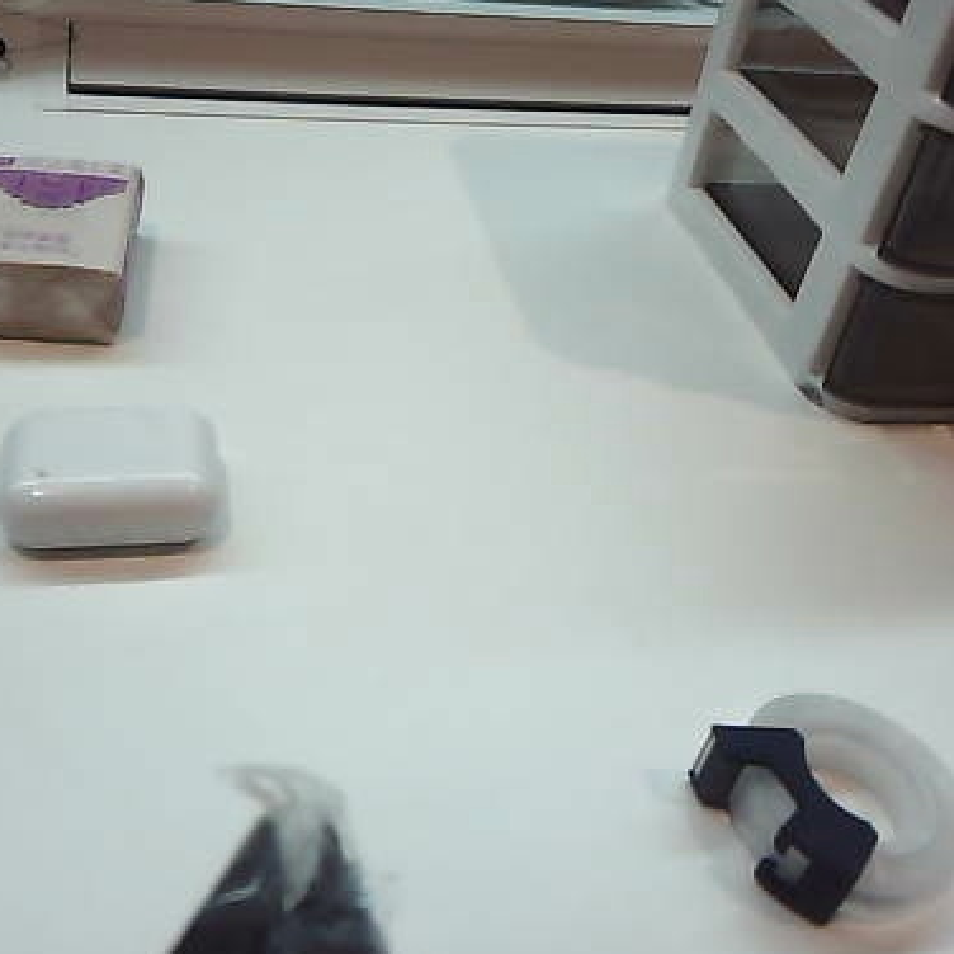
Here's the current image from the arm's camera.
> Give me the side offset to the drawer @ (914, 351), measured from the fingertips. Give it in cm.
Right 16.8 centimetres.
> tcp to the drawer @ (914, 351) along the approach axis, how far
Give it in cm.
27.0 centimetres.
